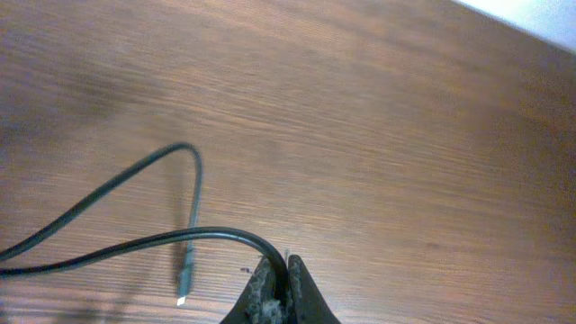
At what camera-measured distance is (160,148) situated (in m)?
0.230

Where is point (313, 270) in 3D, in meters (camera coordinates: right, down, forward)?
(0.024, 0.094, 0.252)

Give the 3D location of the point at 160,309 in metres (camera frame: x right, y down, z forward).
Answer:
(-0.089, 0.106, 0.208)

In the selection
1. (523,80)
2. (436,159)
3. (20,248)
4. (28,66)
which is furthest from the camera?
(523,80)

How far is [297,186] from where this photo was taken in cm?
26.3

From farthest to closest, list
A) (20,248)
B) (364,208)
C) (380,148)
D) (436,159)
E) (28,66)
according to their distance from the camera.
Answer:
(436,159), (380,148), (364,208), (28,66), (20,248)

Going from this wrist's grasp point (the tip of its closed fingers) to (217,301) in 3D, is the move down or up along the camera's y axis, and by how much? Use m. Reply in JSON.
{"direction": "down", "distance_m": 0.072}

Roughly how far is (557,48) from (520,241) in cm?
33.9

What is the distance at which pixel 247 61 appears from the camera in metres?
0.273

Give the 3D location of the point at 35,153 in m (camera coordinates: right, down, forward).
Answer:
(-0.175, -0.005, 0.202)

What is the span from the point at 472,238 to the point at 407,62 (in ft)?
0.700

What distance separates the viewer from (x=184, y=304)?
8.40 inches

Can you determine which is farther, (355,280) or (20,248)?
(355,280)

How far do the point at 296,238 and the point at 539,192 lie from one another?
343 mm

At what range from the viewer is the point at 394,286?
275mm

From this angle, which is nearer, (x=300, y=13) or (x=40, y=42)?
(x=40, y=42)

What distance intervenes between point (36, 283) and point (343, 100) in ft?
0.937

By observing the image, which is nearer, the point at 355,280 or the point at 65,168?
the point at 65,168

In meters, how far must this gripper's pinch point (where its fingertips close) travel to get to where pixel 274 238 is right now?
0.154

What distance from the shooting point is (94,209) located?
8.14 inches

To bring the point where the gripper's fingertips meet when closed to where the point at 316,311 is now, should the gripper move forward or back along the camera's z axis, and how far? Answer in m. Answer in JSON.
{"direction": "back", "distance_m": 0.036}

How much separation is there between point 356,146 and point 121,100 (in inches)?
8.42

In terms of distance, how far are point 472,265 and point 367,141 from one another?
17.7cm

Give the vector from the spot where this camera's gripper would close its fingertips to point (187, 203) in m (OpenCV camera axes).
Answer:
(-0.076, -0.001, 0.134)

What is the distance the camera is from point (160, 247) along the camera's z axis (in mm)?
216

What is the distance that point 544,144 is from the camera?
15.73 inches

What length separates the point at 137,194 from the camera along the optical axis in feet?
0.715
